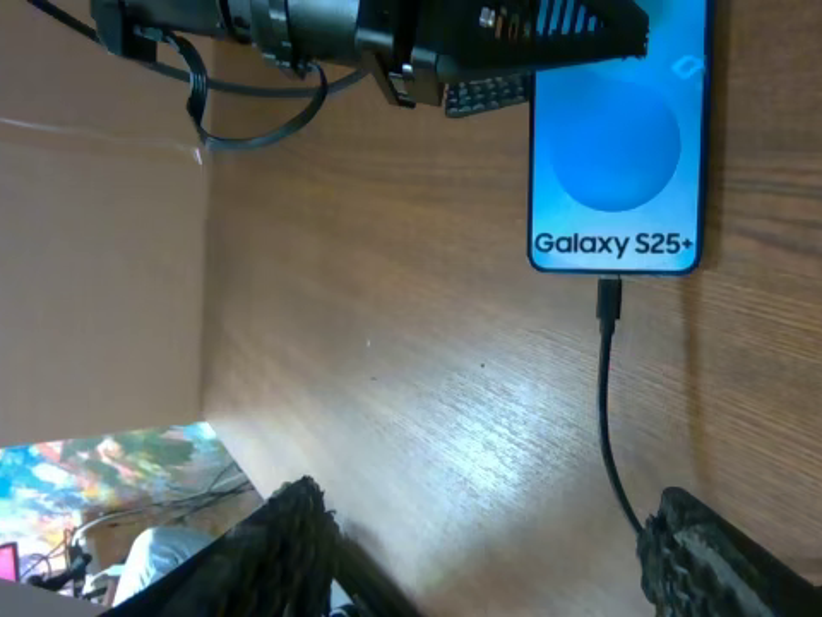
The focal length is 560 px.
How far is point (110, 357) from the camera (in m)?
0.739
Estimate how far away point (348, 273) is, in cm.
48.1
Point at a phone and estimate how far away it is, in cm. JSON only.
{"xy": [619, 163], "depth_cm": 25.1}
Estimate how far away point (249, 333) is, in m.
0.671
